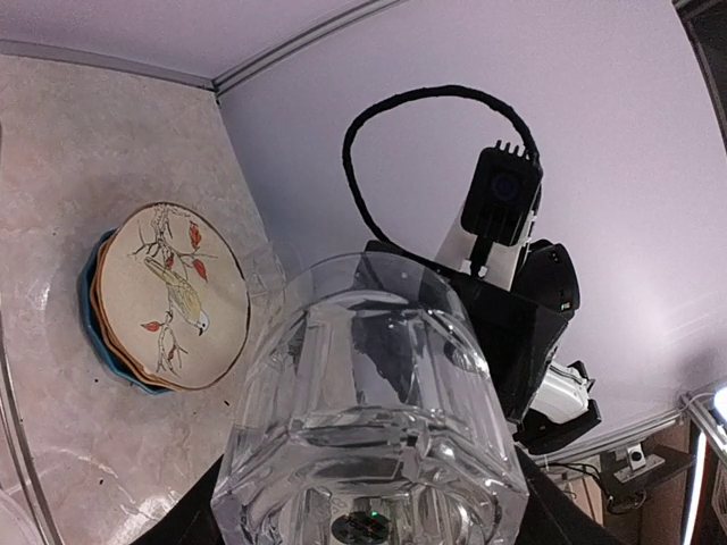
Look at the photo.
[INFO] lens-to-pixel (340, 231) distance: 767 mm
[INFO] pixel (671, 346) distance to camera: 654 mm
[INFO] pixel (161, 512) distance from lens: 329 mm
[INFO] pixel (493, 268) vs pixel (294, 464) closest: Pixel (294, 464)
